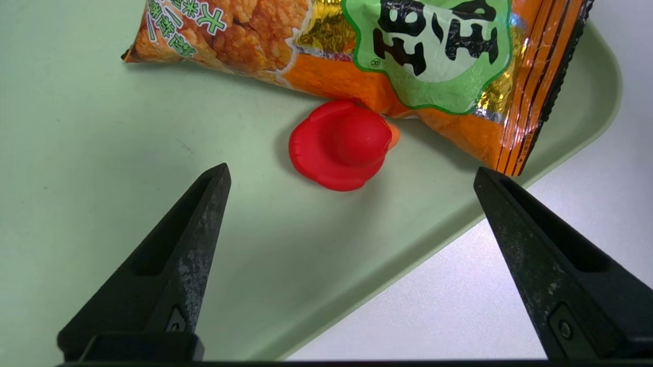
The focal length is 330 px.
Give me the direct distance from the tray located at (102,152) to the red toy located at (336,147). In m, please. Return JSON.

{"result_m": 0.132}

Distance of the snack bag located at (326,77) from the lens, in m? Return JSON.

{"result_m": 0.151}

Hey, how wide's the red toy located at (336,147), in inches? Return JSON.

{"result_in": 1.8}

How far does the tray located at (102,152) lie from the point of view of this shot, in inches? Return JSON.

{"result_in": 7.1}

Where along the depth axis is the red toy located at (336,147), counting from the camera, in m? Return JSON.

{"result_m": 0.154}

